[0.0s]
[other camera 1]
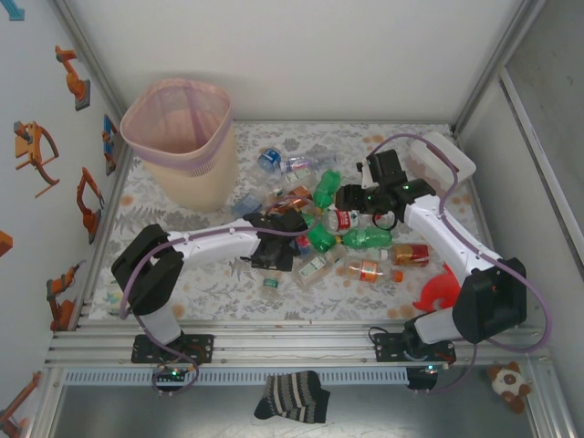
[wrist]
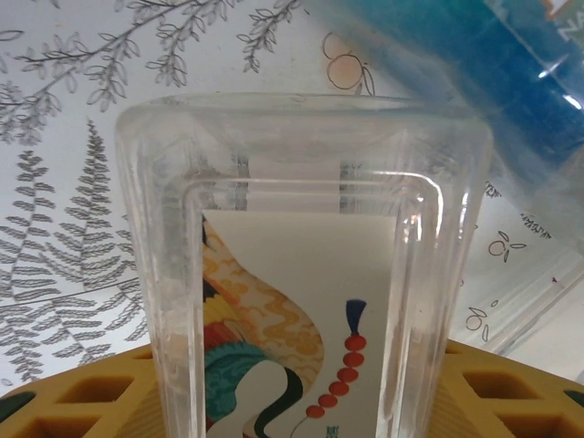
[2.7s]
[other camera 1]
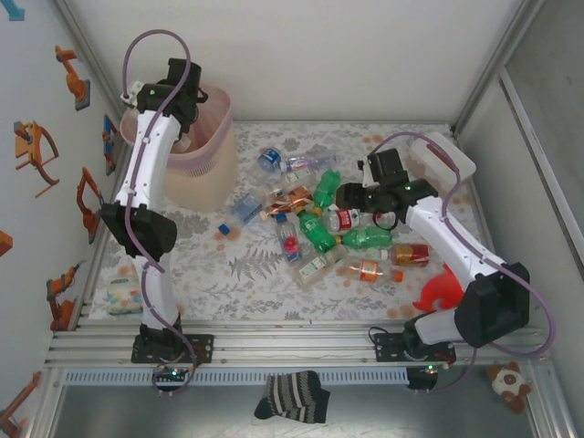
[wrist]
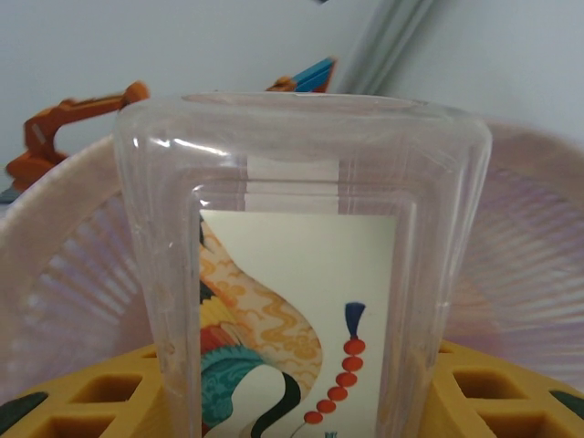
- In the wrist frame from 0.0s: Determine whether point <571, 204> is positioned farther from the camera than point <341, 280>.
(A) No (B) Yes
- B
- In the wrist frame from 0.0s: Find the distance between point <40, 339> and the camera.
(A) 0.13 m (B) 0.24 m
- A
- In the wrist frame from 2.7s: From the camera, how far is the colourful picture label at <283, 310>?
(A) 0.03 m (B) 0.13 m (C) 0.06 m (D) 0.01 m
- C
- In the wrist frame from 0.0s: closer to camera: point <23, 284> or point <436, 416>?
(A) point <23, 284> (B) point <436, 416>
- B
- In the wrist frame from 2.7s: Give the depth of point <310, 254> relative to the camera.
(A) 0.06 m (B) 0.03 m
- A
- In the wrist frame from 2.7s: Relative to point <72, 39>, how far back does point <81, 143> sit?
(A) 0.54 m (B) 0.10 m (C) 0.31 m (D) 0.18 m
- B
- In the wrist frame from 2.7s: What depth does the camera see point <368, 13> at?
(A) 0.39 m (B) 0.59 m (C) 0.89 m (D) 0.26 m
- A
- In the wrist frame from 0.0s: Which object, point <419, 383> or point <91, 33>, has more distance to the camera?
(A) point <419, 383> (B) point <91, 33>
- B
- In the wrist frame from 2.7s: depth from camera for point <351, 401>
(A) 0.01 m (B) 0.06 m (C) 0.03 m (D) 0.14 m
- B
